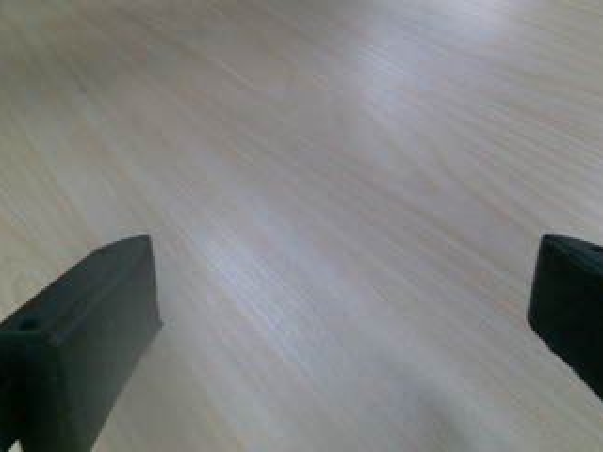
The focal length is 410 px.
- What's the z-distance of pixel (196, 189) from the camera? Give it in cm.
- 20 cm
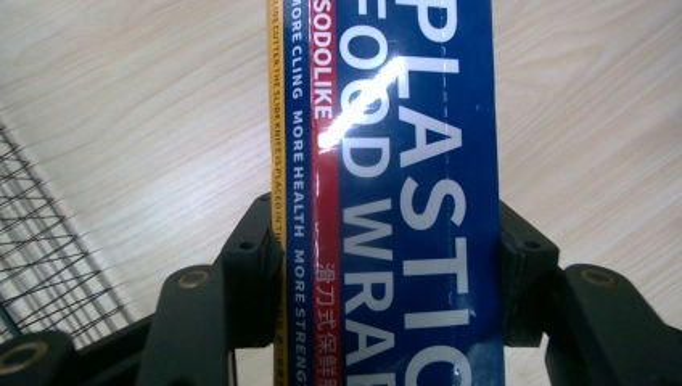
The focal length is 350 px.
- What's the z-distance of pixel (10, 267) from the camera? Give it in cm.
- 21 cm
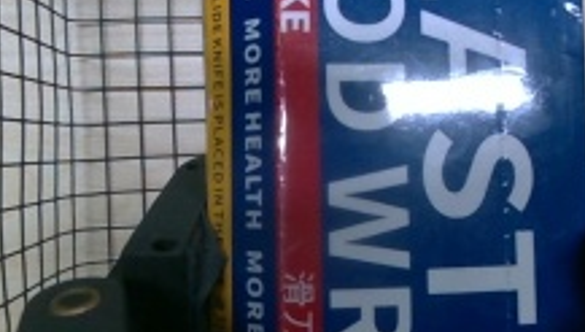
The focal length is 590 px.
- What's the z-distance of pixel (289, 25) from the camera? Give it in cm.
- 6 cm
